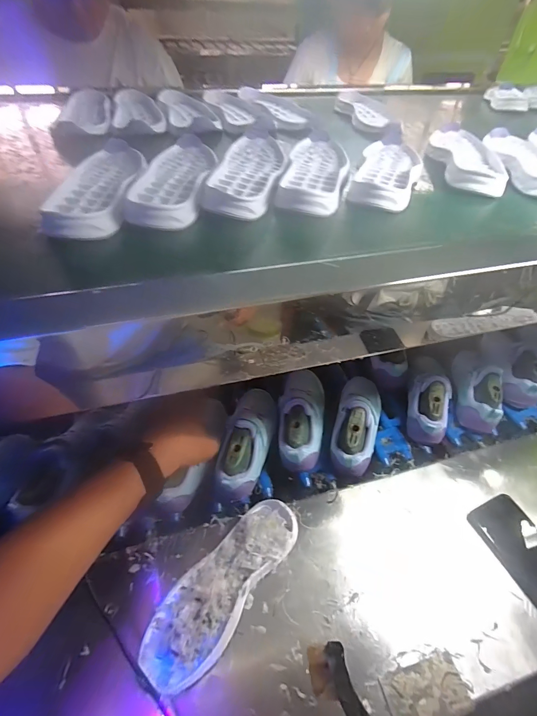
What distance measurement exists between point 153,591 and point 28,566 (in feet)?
0.579

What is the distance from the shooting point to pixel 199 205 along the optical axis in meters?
0.341

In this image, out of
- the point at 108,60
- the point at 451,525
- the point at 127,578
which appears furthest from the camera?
the point at 108,60

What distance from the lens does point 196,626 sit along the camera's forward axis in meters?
0.363

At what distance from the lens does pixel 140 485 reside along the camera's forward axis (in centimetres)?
35.2

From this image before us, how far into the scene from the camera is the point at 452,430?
0.602 meters

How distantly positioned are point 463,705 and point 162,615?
0.321m

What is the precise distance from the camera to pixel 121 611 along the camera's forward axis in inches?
15.38

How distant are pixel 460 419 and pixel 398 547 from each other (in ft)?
0.877

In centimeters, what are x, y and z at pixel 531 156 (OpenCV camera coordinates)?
(36.3, -27.8, 47.2)

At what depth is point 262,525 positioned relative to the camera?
0.422m

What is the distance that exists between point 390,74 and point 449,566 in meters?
1.327

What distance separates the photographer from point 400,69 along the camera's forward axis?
1.053 metres

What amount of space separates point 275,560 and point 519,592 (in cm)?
29.7

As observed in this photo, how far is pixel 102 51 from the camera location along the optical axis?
36.80 inches

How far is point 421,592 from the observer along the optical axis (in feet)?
1.362

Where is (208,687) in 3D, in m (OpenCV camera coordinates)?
(-0.061, 0.336, 0.348)

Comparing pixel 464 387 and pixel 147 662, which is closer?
pixel 147 662

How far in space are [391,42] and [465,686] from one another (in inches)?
58.26

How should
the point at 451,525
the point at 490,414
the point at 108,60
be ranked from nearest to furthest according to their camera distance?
the point at 451,525 → the point at 490,414 → the point at 108,60

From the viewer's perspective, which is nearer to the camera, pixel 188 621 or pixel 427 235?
pixel 188 621

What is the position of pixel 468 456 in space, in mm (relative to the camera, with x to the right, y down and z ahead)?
(308, 152, 527)

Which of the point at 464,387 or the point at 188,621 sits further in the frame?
the point at 464,387
